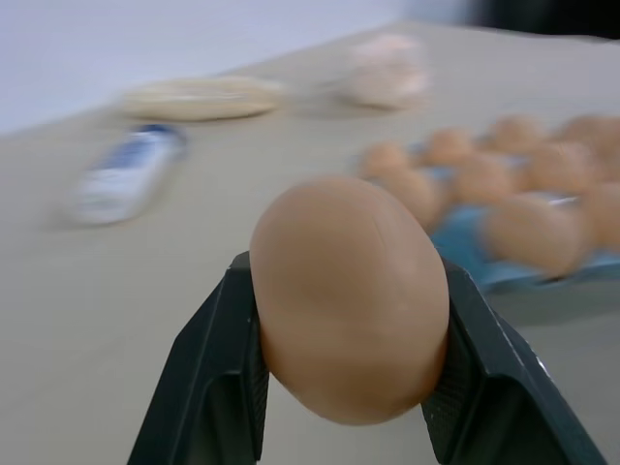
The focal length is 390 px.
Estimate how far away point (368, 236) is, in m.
0.06
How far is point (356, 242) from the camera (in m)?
0.06
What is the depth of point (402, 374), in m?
0.06
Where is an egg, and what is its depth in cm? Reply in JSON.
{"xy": [350, 273], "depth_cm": 6.1}
